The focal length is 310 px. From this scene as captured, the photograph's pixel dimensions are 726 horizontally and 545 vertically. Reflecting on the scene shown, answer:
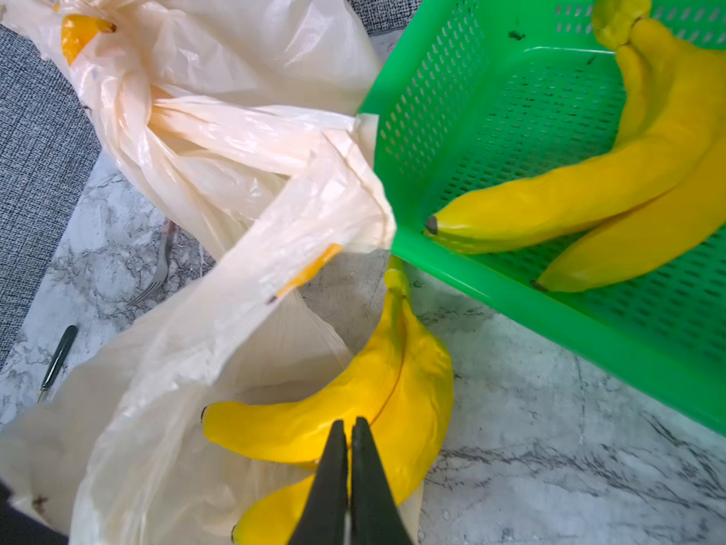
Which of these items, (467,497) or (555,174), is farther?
(467,497)

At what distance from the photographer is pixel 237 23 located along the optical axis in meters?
0.180

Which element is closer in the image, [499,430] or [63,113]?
[499,430]

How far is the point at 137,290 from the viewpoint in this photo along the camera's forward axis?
1.346ft

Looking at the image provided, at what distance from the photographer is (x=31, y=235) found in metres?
0.548

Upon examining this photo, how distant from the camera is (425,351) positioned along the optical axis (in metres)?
0.202

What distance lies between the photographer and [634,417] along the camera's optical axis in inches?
7.74

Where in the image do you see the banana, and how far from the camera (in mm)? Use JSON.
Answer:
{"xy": [350, 401], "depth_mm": 182}

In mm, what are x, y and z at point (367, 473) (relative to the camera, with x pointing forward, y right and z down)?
(72, 1, 44)

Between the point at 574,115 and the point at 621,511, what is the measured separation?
0.861ft

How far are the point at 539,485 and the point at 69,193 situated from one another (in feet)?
2.814

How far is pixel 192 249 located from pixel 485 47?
0.389m

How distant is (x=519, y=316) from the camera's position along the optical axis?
0.514 feet

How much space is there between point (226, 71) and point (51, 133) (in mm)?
665

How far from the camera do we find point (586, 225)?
179 millimetres

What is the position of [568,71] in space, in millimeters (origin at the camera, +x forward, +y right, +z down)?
(267, 177, -162)

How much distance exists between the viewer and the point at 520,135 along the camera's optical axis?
26.8 centimetres

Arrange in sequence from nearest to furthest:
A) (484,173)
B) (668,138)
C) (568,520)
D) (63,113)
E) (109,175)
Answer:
(668,138), (568,520), (484,173), (109,175), (63,113)
